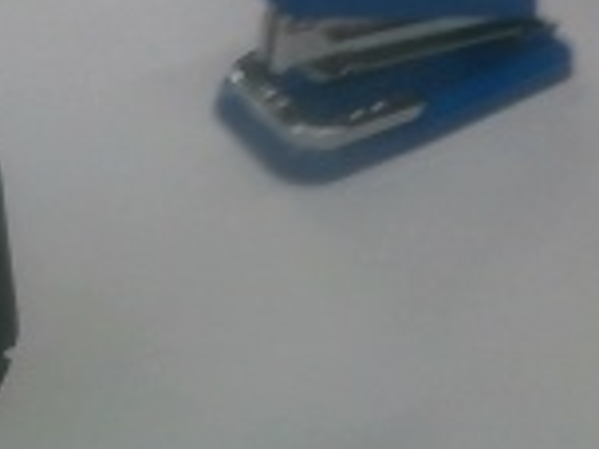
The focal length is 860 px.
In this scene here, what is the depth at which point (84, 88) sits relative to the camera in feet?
0.950

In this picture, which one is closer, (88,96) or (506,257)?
(506,257)

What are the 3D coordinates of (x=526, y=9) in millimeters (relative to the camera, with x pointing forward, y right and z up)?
(302, 82, 78)

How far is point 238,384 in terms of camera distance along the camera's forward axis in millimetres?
206

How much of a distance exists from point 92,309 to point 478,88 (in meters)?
0.151

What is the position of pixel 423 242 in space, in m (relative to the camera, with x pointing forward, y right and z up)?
(0.247, 0.036, -0.005)

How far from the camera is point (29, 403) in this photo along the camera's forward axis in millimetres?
197

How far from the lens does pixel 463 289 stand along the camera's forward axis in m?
0.235

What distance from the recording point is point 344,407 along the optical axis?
0.669 feet

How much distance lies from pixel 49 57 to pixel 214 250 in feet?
0.376

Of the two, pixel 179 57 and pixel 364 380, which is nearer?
pixel 364 380

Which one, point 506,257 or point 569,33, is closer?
point 506,257

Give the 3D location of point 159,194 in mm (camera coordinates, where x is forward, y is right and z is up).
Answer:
(253, -41, 9)

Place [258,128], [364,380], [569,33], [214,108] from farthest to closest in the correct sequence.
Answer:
[569,33]
[214,108]
[258,128]
[364,380]

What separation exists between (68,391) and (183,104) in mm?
118

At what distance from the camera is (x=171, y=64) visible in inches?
12.00

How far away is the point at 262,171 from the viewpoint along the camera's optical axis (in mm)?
265

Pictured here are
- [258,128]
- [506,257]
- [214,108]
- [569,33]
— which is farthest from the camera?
[569,33]

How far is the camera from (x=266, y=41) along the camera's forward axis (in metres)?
0.260

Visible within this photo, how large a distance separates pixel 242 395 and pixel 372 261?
5.7 cm

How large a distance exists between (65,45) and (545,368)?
0.202m

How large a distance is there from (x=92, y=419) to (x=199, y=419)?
2.4cm

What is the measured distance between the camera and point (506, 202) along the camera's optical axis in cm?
26.3
